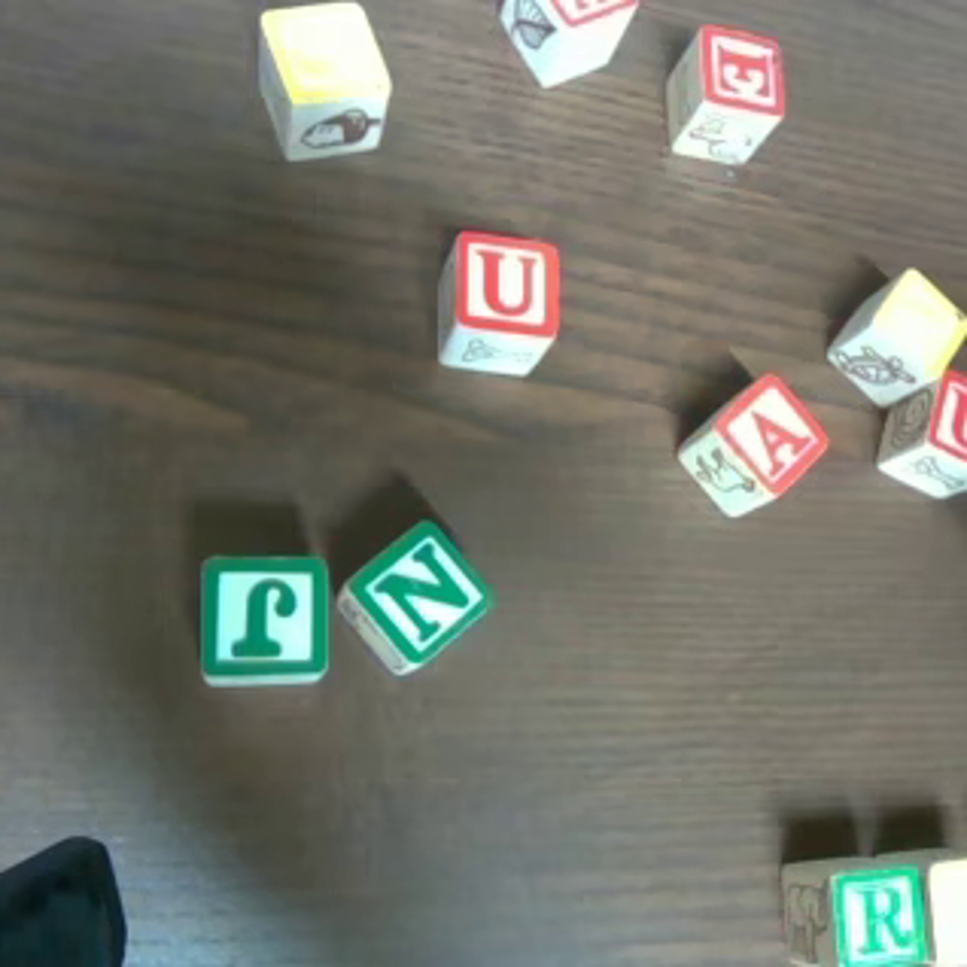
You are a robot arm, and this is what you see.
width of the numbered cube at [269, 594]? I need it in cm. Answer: Best guess: 3.0 cm.
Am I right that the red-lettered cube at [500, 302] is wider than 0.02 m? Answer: yes
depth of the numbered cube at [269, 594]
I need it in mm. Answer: Around 247 mm.
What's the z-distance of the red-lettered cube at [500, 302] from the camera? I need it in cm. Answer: About 28.3 cm from the camera.
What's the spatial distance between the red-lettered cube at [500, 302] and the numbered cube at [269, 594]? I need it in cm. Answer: I'd say 10.5 cm.
